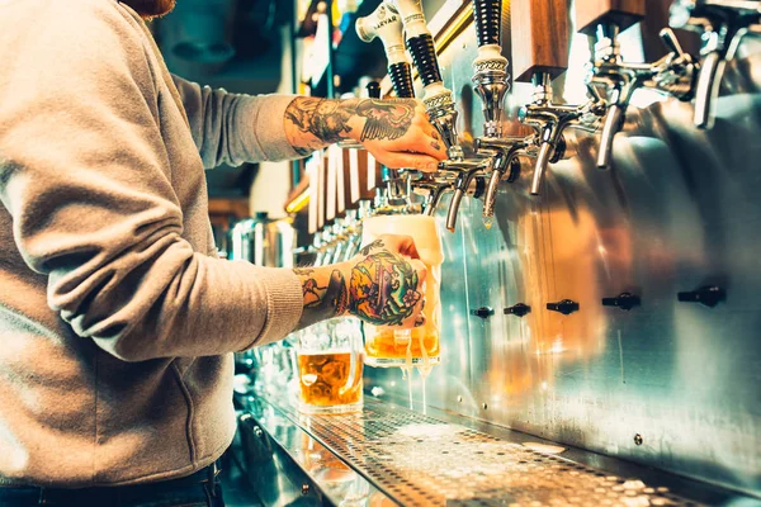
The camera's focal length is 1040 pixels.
Input: What's your best estimate of how long the ribbed cuff at (279, 303) is? A rough figure will do. Tell me briefly.
Output: 7 cm end to end.
Input: Between the tap spout at (502, 164) and the beer glass at (419, 336), who has larger size in reality? Answer in a sentence.
Output: bigger is the beer glass
Input: Could you tell me the width of the beer glass at (419, 336)? A rough figure will do. Tell me briefly.
Output: About 9 cm.
Input: Out of the ribbed cuff at (279, 303) and the beer glass at (419, 336), which is closer in? Tell me briefly.
Output: The ribbed cuff.
